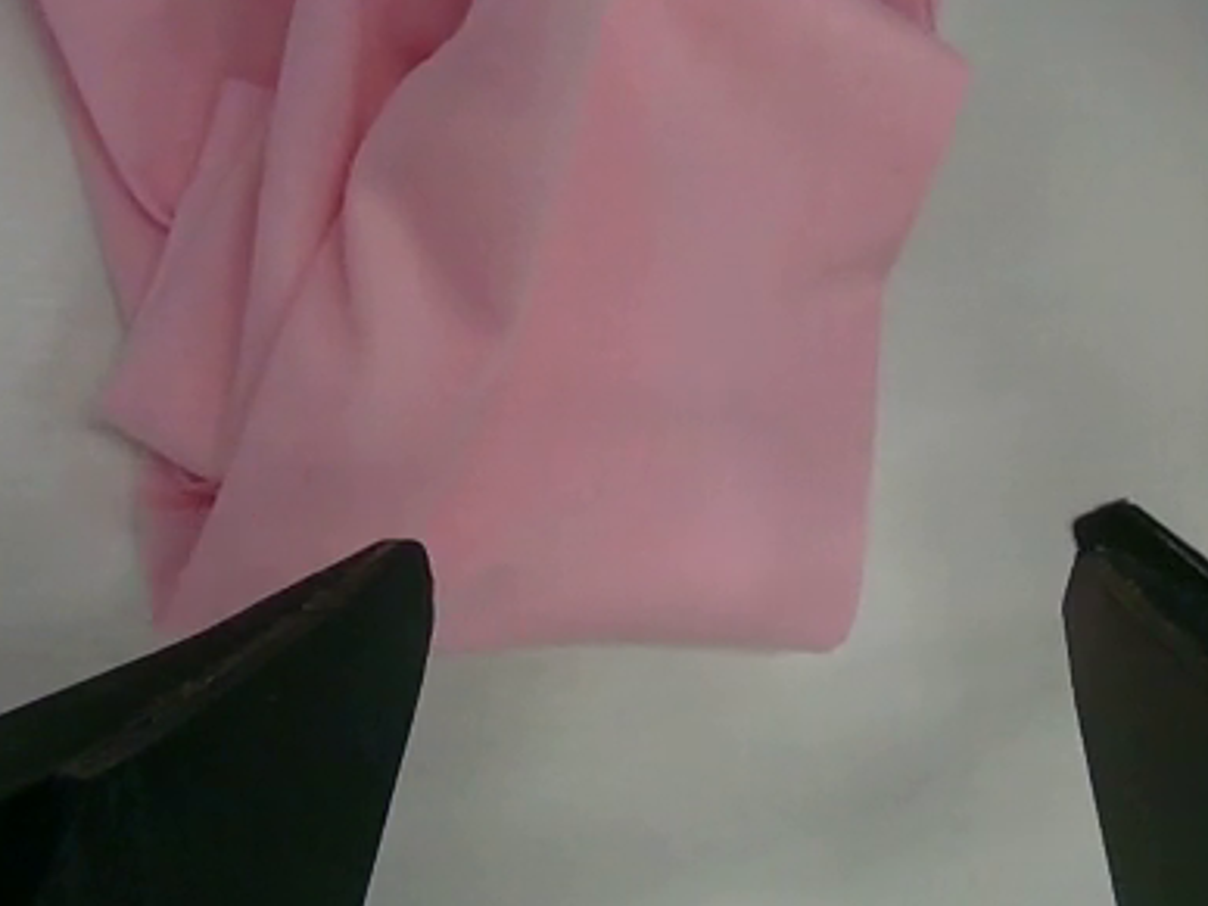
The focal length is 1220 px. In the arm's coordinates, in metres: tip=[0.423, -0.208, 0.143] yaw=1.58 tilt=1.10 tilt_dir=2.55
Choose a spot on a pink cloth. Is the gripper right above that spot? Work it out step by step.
Pink cloth: at (512, 119)
Spot straight below the gripper: (407, 516)
Error right in the picture ≈ 0.000 m
Error up in the picture ≈ 0.061 m
Picture right, in the arm's axes = (cos(yaw), sin(yaw)) = (cos(1.58), sin(1.58)) = (-0.009, 1.000)
Picture up, in the arm's axes = (-sin(yaw), cos(yaw)) = (-1.000, -0.009)
Move = error right · picture right + error up · picture up = 0.000 · (-0.009, 1.000) + 0.061 · (-1.000, -0.009) = (-0.061, -0.001) m
New position = tip + move = (0.423, -0.208) + (-0.061, -0.001) = (0.362, -0.209) m
Length of the move = √((-0.061)² + (-0.001)²) = 0.061 m
Lined up (within 0.02 m)? 0.061 ≥ 0.02, so no
